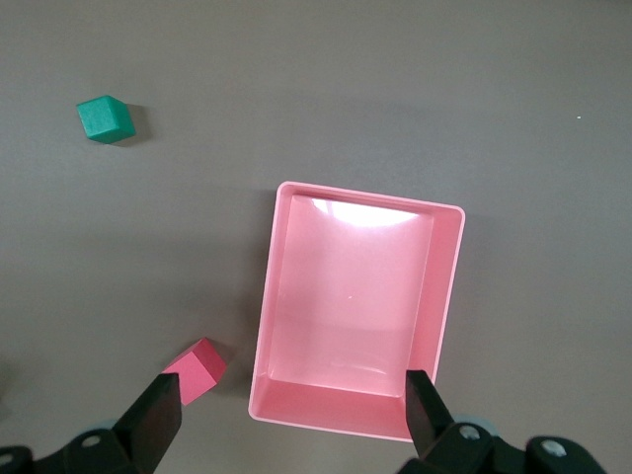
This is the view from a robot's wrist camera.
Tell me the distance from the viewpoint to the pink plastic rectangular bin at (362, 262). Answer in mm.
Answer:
584 mm, roughly.
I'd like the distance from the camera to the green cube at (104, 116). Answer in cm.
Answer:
Approximately 52.6 cm.
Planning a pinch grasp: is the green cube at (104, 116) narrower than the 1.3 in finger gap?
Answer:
no
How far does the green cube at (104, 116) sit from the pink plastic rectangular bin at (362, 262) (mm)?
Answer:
Best guess: 423 mm.
